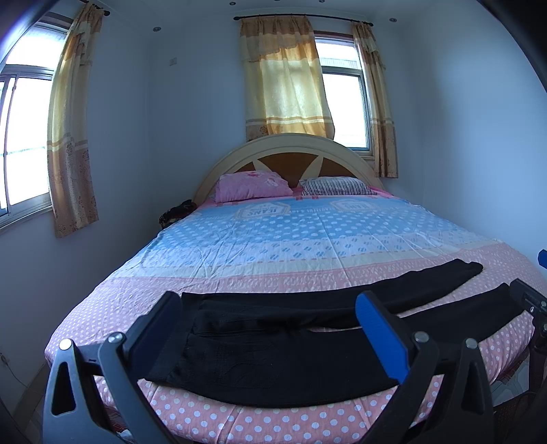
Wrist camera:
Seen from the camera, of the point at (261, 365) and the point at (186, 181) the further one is the point at (186, 181).
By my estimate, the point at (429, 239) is 66cm from the camera.
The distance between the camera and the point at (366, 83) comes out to 160cm.
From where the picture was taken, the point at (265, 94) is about 172cm away.
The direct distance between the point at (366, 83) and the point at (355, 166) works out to 97cm.
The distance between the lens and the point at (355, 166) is 188cm.
